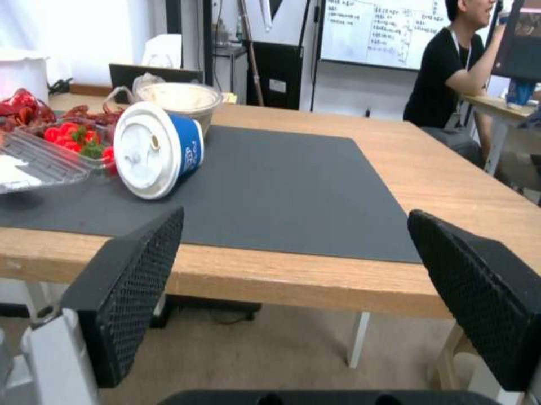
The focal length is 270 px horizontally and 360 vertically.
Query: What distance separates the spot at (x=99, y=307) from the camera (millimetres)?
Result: Approx. 64 mm.
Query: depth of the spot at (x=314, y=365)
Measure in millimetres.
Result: Approx. 1059 mm.
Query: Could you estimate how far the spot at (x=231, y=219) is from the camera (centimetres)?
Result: Approx. 32.1 cm.
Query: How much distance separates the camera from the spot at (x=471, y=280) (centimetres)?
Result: Approx. 8.5 cm.
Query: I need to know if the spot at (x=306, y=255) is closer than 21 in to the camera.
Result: Yes.
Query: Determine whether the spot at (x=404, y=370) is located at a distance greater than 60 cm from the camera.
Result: Yes.
